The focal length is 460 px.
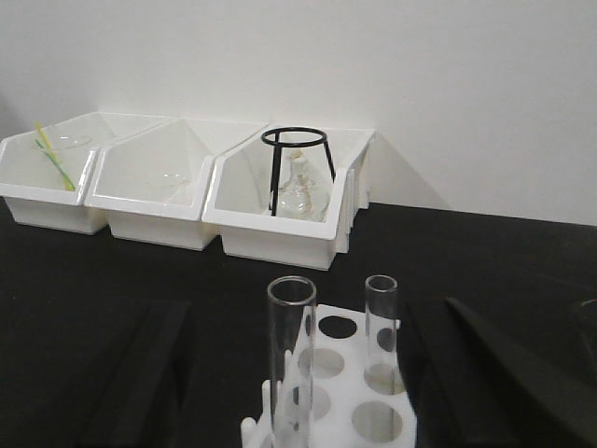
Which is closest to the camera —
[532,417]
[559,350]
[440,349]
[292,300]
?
[532,417]

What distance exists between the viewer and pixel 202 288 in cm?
48.3

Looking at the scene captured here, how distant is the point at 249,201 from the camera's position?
1.985 feet

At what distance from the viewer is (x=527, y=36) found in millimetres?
552

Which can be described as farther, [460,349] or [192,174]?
[192,174]

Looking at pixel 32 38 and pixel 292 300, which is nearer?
pixel 292 300

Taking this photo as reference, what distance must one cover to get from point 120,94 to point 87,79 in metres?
0.06

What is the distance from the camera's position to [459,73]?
23.23 inches

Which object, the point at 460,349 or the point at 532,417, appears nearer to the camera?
the point at 532,417

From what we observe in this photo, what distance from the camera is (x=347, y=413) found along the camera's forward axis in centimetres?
21.7

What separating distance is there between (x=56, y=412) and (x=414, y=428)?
17.8 centimetres

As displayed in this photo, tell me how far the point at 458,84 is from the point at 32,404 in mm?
563

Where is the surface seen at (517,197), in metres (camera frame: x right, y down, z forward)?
(0.295, -0.016, 0.625)

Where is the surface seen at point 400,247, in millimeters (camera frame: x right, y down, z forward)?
(125, 47, 561)

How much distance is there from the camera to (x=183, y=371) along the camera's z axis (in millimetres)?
99

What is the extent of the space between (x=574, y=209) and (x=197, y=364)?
514 mm

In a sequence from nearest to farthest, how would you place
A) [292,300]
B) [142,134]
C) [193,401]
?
1. [292,300]
2. [193,401]
3. [142,134]

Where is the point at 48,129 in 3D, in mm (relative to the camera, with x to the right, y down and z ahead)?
(-361, -116, 676)

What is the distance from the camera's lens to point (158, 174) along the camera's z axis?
66.9 cm

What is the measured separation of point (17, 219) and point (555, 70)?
0.72 m

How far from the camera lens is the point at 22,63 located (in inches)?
31.32

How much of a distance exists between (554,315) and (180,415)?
0.35 metres

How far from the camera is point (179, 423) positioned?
327 millimetres
